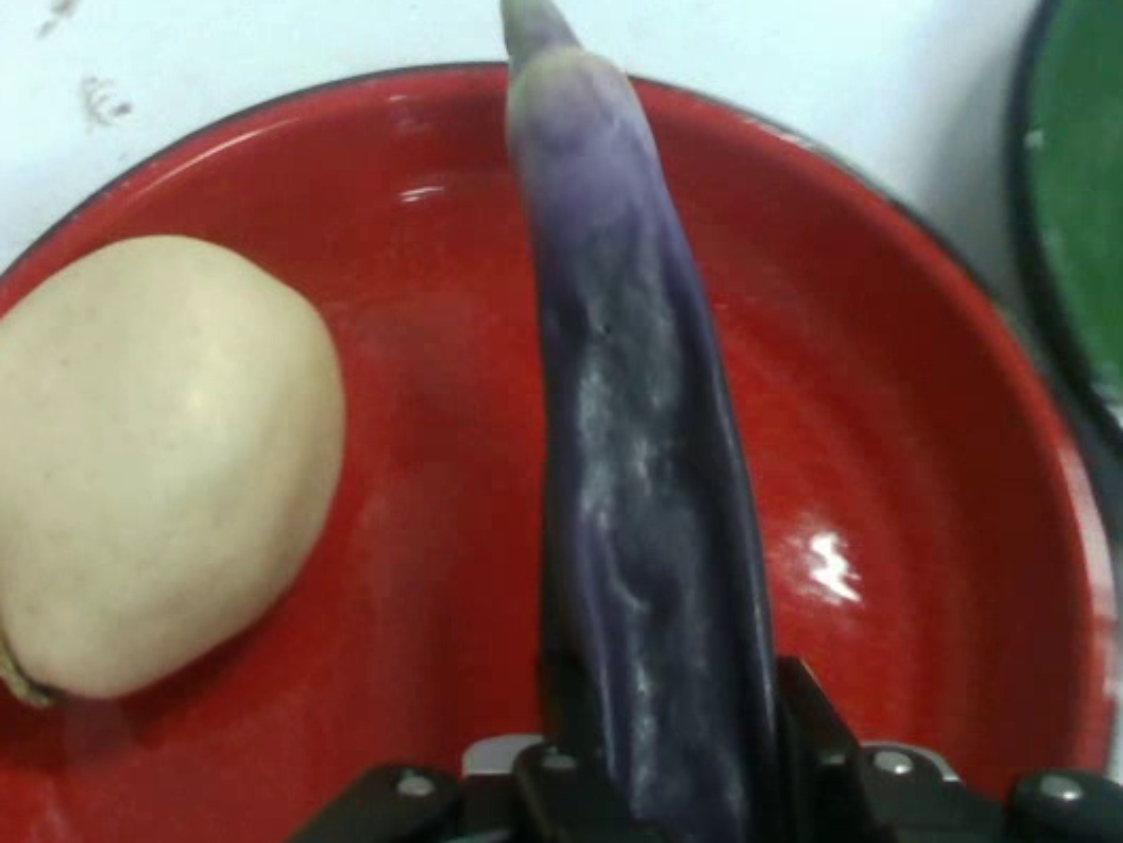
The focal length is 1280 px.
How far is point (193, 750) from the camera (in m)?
0.268
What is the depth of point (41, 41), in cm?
33.4
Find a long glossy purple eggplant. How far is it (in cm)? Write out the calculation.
Location: (640, 473)
Edge pixels: (545, 469), (740, 441)
Span in the image = √((740 − 545)² + (469 − 441)²) = 197 px
Physical span ≈ 2.7 cm
Distance from the camera = focal length × physical span / span in the image = 1280 × 2.7 / 197 = 17.5 cm
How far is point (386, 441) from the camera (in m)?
0.287
